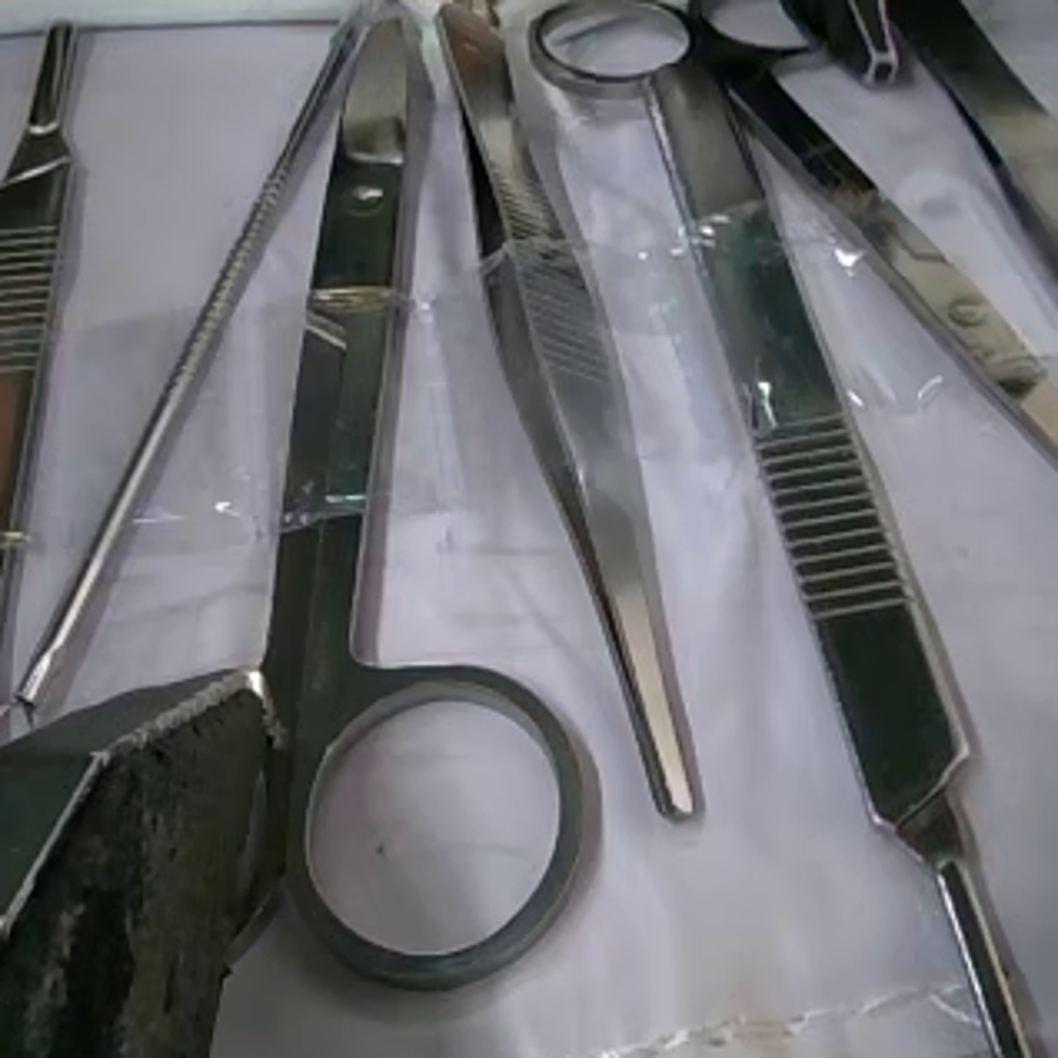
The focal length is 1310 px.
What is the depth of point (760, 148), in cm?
15.2
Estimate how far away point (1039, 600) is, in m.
0.111
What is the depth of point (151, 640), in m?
0.111
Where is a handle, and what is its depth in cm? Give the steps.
Position in the image: (377, 697)
Edge pixels: (287, 820), (583, 835)
Size in the image = sqrt((583 - 287)**2 + (835 - 820)**2) = 296 px
Actual size ~ 2.3 cm
Depth = focal length * actual size / size in the image = 1310 * 2.3 / 296 = 10.2 cm
